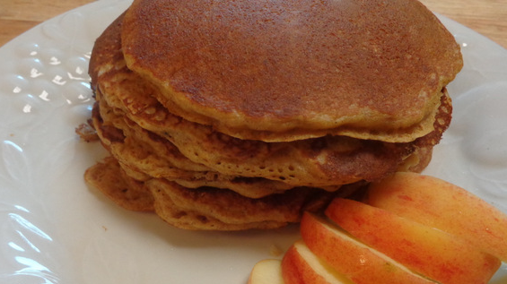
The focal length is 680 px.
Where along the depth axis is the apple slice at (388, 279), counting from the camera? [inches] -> Estimated at 8.6 in.
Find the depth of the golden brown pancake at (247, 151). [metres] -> It's 0.235 m away.
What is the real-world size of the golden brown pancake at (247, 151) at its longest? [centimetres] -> My estimate is 10.6 cm.
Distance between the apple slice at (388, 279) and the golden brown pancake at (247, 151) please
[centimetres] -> Straight line: 6.4 cm.
